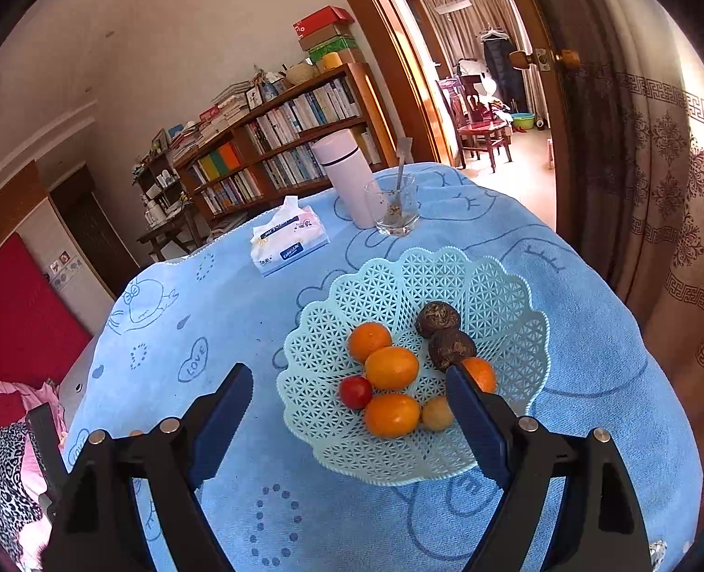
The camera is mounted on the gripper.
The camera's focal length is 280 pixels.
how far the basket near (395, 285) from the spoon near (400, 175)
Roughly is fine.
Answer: ~8 inches
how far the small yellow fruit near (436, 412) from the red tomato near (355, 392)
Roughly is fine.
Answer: ~3 inches
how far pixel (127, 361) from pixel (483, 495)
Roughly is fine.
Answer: ~23 inches
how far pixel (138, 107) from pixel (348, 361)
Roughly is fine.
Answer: ~122 inches
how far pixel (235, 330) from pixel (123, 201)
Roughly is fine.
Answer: ~167 inches
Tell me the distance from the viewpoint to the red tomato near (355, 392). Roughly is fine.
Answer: ~9 inches
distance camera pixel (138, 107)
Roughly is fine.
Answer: ~68 inches
